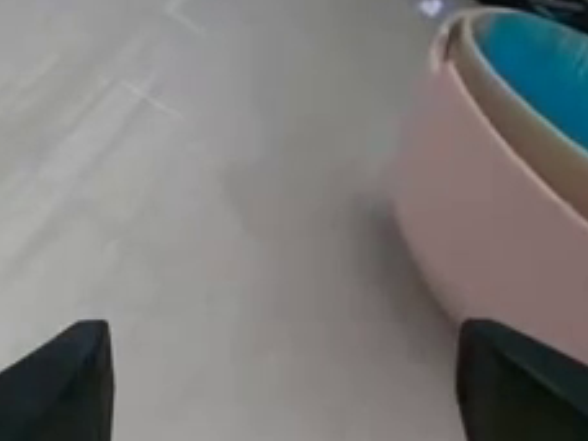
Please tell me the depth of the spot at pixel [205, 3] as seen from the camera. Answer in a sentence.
The z-distance from the camera to the spot at pixel [205, 3] is 447mm.

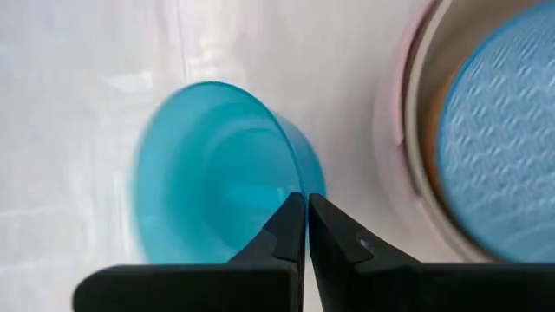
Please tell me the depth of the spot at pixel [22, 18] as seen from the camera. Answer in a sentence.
The z-distance from the camera to the spot at pixel [22, 18] is 175mm.

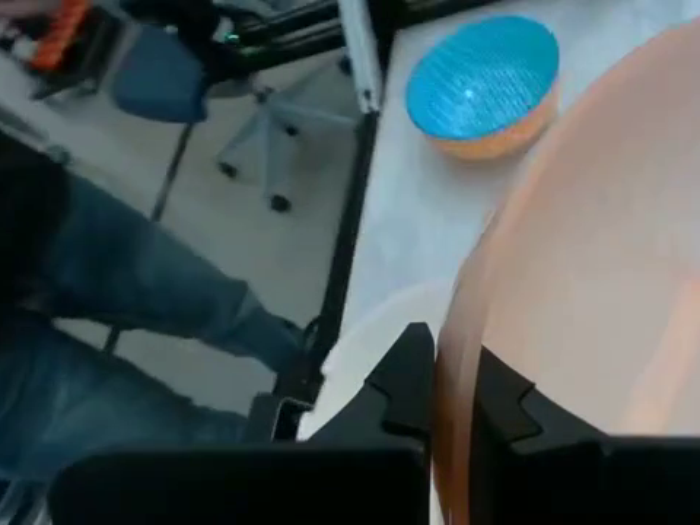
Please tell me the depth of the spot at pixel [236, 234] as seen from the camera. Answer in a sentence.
The z-distance from the camera to the spot at pixel [236, 234] is 1858mm.

